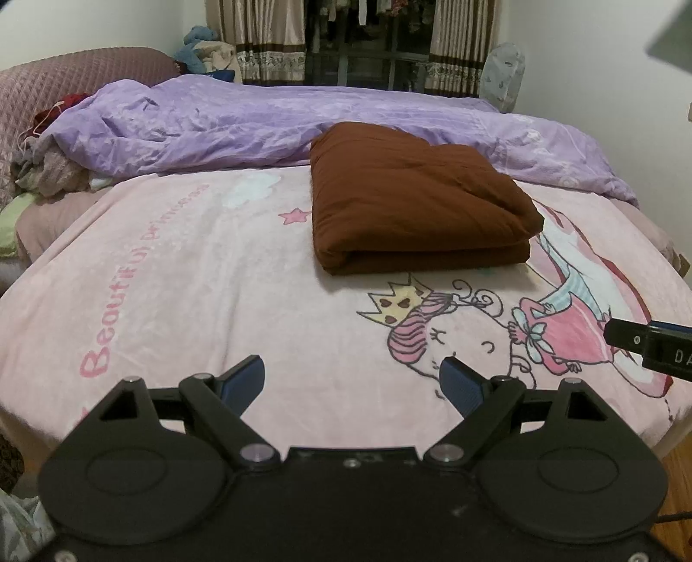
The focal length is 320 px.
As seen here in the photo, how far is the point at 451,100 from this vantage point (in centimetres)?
174.0

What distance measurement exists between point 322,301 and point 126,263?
29.4cm

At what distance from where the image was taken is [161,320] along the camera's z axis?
0.299m

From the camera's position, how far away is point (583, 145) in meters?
0.886

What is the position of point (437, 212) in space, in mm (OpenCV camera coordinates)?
(93, -74, 350)

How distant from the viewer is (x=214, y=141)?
654 millimetres

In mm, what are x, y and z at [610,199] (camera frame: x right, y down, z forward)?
(765, -236, 712)

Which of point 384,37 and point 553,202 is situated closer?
point 553,202

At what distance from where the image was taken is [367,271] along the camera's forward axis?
0.381 meters

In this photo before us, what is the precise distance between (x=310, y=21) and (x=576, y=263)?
3.399 meters

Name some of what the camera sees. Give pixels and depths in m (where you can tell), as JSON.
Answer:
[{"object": "brown garment", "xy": [415, 208], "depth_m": 0.350}, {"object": "padded headboard", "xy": [74, 82]}, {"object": "pink printed blanket", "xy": [182, 277], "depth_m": 0.357}, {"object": "crumpled purple quilt", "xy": [268, 121]}]

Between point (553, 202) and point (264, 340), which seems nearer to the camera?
point (264, 340)

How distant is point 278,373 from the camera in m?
0.268

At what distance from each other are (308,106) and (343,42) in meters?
2.826

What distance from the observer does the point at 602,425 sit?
54 millimetres

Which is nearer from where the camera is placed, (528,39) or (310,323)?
(310,323)

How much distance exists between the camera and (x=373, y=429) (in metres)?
0.227

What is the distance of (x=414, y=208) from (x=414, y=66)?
355.1cm
